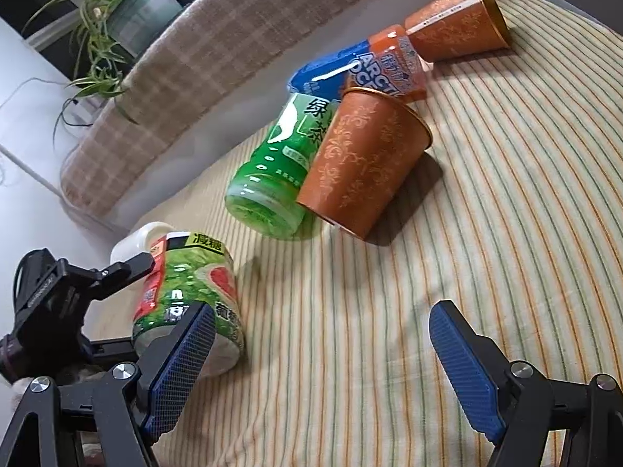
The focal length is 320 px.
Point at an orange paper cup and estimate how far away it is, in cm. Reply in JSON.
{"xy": [376, 138], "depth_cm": 18.8}
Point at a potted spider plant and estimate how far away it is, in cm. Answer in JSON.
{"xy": [127, 8], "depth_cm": 39.1}
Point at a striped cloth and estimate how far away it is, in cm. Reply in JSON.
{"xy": [575, 203], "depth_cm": 14.0}
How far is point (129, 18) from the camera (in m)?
0.405
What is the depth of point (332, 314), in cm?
20.6
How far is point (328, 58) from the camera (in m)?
0.274
